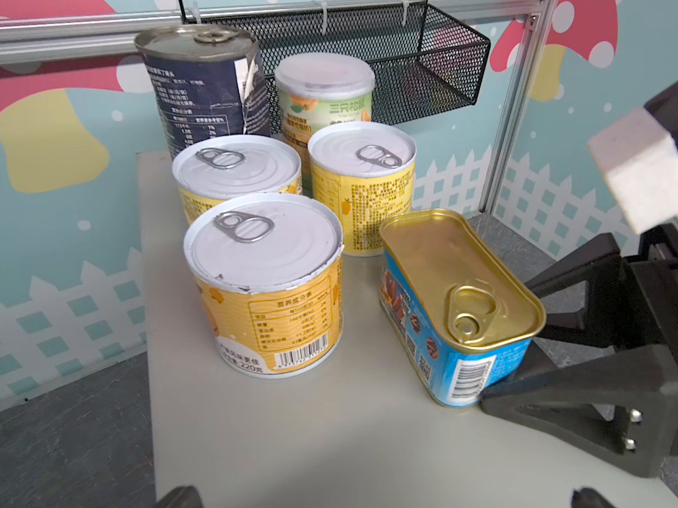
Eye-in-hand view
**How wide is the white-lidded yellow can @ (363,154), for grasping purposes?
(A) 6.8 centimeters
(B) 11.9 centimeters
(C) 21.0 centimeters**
(A)

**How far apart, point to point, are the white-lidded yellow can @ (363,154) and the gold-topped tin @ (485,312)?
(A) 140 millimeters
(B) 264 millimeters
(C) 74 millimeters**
(A)

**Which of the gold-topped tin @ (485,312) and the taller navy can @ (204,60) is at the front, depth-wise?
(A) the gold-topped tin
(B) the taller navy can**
(A)

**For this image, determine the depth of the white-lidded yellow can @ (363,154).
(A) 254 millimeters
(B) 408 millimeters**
(A)

